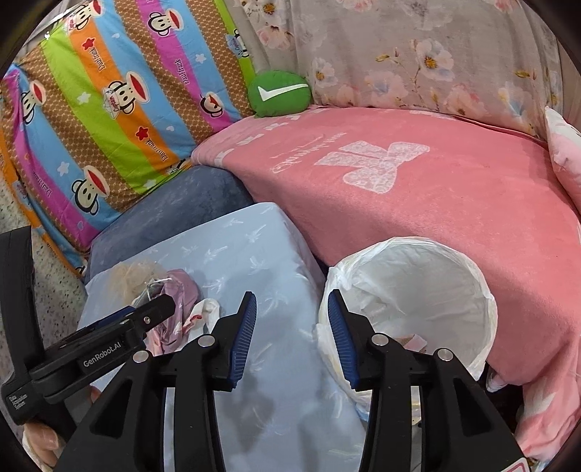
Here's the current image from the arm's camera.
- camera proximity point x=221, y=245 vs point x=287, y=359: Point x=287, y=359
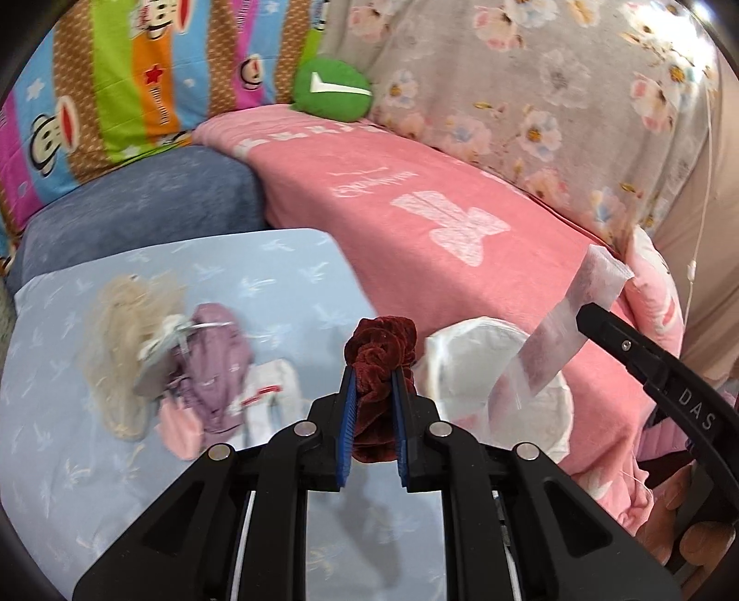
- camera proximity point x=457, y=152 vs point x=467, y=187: Point x=467, y=187
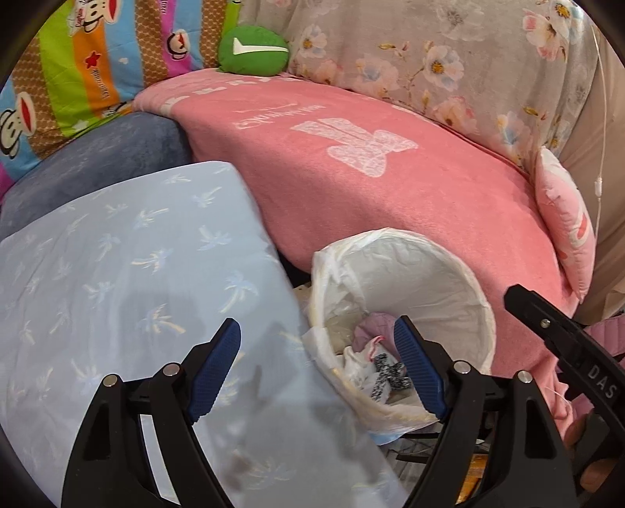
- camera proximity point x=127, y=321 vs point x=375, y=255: Point x=127, y=321
